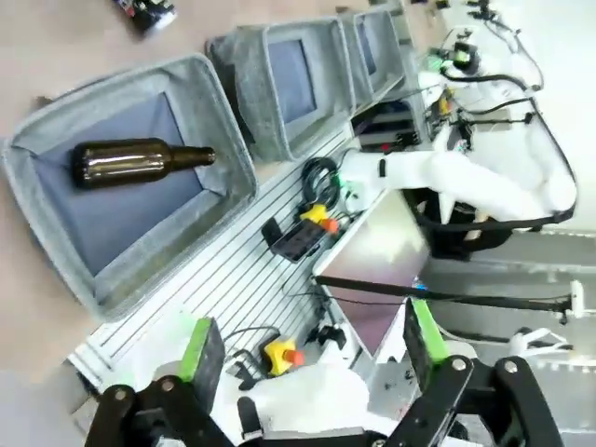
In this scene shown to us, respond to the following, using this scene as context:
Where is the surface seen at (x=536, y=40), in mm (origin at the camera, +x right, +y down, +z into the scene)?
(2344, -1848, 2350)

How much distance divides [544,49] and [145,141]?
3680mm

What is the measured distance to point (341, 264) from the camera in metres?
1.019

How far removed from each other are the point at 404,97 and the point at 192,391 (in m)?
2.078

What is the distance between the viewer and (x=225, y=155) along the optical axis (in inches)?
18.47

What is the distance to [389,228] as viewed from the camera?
124.2 cm

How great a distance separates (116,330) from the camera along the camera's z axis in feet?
1.693

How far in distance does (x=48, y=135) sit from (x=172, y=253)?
213mm

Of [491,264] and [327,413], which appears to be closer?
[327,413]

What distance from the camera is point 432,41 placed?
6.553 feet

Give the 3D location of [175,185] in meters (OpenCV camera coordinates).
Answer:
(-0.170, -0.059, 0.445)

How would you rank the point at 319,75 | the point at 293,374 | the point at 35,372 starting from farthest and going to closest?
1. the point at 319,75
2. the point at 293,374
3. the point at 35,372

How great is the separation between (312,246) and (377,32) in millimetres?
671

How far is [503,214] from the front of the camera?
80.6cm

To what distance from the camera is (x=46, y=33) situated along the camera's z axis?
0.268 meters

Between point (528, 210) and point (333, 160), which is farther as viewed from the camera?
point (333, 160)

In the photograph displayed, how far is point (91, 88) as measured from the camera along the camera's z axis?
264mm

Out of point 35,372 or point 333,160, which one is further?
point 333,160

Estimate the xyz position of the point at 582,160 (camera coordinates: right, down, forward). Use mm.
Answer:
(3140, -750, 2734)

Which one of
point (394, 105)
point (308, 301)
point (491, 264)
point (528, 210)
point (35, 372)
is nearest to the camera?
point (35, 372)

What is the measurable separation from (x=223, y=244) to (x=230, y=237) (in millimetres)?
25

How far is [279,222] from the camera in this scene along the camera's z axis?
86.8 cm

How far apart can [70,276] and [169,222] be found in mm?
181
